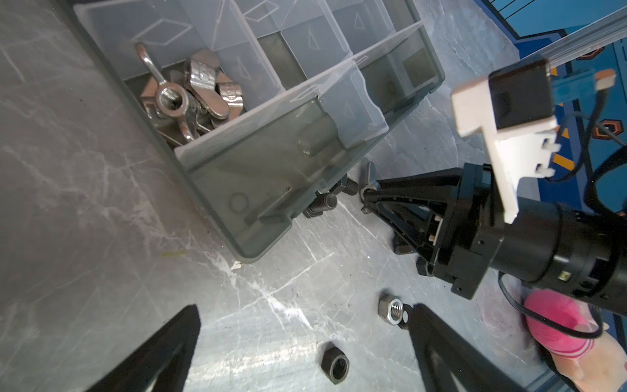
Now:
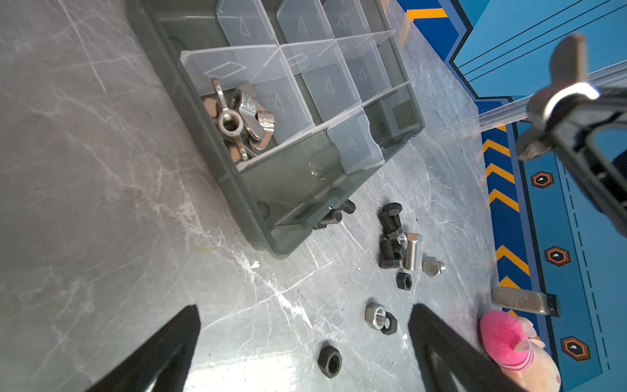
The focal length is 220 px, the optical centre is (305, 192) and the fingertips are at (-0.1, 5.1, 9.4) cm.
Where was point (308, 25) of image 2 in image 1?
out of view
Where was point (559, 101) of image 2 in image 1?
out of view
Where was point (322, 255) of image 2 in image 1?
[320, 247]
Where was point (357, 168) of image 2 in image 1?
[357, 140]
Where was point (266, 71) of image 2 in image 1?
[223, 30]
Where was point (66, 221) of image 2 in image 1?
out of view
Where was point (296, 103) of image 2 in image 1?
[260, 65]
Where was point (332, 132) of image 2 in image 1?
[324, 99]
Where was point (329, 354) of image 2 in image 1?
[332, 358]
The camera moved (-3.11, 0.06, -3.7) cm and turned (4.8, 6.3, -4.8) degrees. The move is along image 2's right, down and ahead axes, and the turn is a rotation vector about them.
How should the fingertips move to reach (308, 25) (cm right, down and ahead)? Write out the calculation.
In image 1: out of view, so can't triangulate
Estimated depth ≈ 22.1 cm
Right of the camera ≈ 0.3 cm
Down from the camera ≈ -15.7 cm
Offset = (right, down, depth) - fingertips = (0.3, -15.7, 22.1) - (-0.1, 5.1, 9.4) = (0.4, -20.8, 12.7) cm
Would closing now pinch that exact spot? no
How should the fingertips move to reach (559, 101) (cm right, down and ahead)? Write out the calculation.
In image 1: out of view, so can't triangulate
Estimated depth ≈ 10.1 cm
Right of the camera ≈ 11.7 cm
Down from the camera ≈ -3.9 cm
Offset = (right, down, depth) - fingertips = (11.7, -3.9, 10.1) - (-0.1, 5.1, 9.4) = (11.8, -9.0, 0.7) cm
Would closing now pinch that exact spot? no
